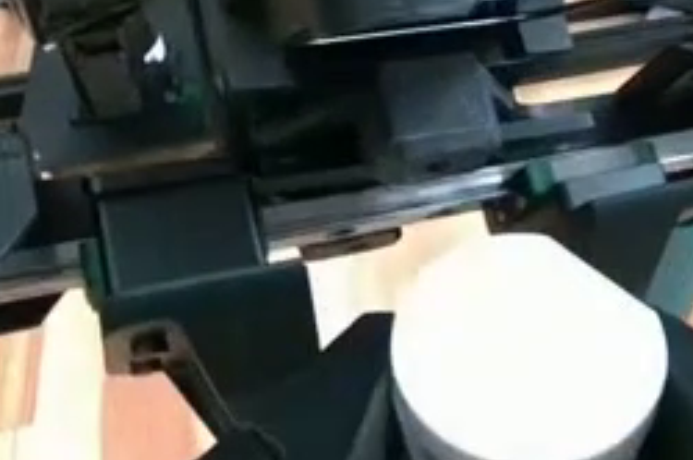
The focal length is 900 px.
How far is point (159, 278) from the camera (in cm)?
13.1
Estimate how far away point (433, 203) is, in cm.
16.5
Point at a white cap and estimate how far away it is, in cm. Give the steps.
Position in the image: (525, 339)
Edges: (397, 396), (658, 396)
Span in the image = 658 - 397 = 261 px
Physical span ≈ 2.4 cm
Distance = focal length · physical span / span in the image = 900 · 2.4 / 261 = 8.3 cm
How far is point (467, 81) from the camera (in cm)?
15.0
